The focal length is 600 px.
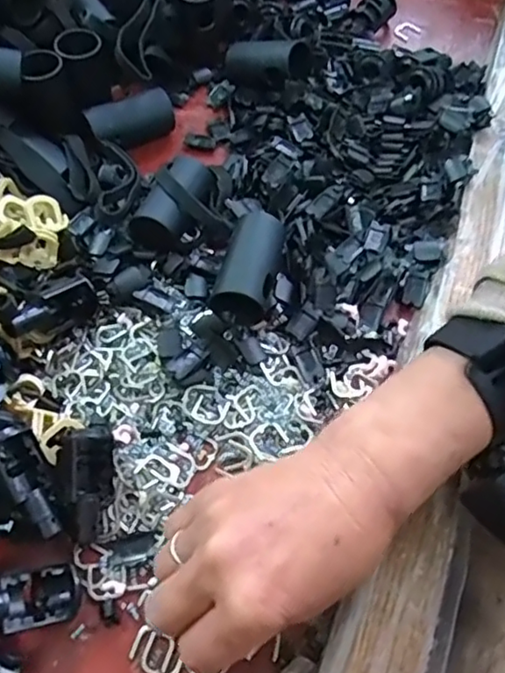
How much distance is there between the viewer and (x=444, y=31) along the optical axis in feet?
1.679

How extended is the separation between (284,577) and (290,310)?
169mm

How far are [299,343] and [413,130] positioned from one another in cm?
17.6

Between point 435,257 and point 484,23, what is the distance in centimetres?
27.6

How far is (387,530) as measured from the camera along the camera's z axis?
23.8 cm

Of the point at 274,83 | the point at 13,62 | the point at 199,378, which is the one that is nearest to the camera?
the point at 199,378

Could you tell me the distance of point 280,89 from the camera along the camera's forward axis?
424 millimetres

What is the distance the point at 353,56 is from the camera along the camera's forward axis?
45.1cm

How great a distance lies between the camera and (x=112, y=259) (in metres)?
0.361

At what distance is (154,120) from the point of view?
0.422 metres

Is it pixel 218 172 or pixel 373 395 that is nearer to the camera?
pixel 373 395

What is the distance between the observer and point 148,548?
29.5 cm

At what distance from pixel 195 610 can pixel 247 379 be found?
133 mm

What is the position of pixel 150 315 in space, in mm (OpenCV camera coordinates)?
(-60, -12, 351)

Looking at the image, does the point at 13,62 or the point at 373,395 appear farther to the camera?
the point at 13,62

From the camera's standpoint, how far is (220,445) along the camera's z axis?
0.323 meters

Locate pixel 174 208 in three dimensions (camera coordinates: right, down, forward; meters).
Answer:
(-0.047, -0.077, 0.362)

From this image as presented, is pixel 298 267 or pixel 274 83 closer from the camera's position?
pixel 298 267

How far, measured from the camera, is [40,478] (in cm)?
29.0

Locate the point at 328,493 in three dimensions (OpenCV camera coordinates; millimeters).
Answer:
(30, 63, 238)

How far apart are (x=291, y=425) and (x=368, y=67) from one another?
11.15 inches

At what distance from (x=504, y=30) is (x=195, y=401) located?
0.403 metres

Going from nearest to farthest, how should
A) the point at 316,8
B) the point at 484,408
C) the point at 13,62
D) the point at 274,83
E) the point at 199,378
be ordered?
the point at 484,408 → the point at 199,378 → the point at 13,62 → the point at 274,83 → the point at 316,8
